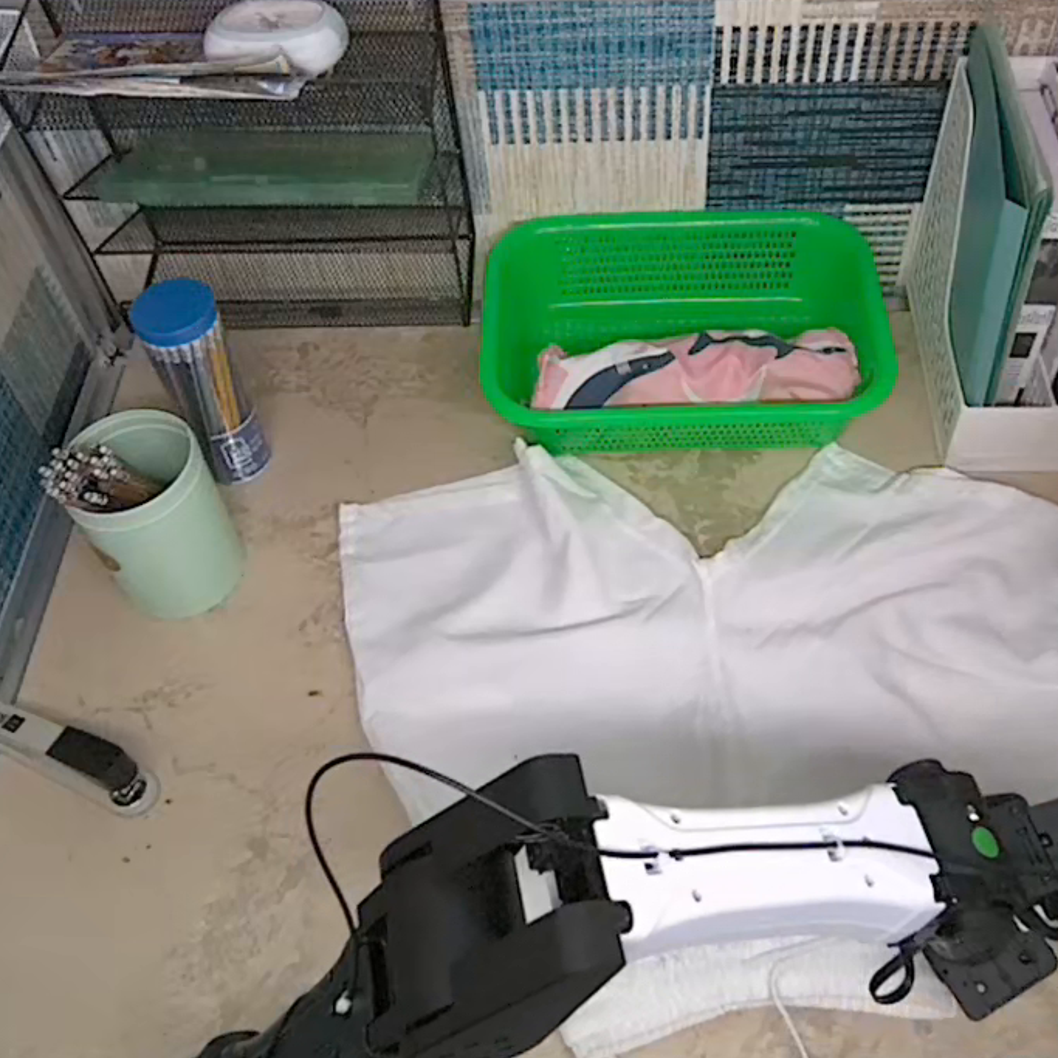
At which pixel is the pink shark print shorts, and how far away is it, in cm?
(722, 364), 106.8 cm
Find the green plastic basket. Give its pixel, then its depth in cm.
(713, 329), 110.1 cm
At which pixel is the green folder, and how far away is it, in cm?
(999, 230), 88.4 cm
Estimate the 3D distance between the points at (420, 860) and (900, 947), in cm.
23.1
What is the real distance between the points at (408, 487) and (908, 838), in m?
0.64
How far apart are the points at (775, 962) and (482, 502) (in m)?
0.46
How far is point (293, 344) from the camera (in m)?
1.21
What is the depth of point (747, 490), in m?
1.09
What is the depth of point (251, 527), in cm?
105.9
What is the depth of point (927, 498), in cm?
105.5
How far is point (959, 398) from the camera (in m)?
1.04
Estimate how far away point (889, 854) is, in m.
0.55
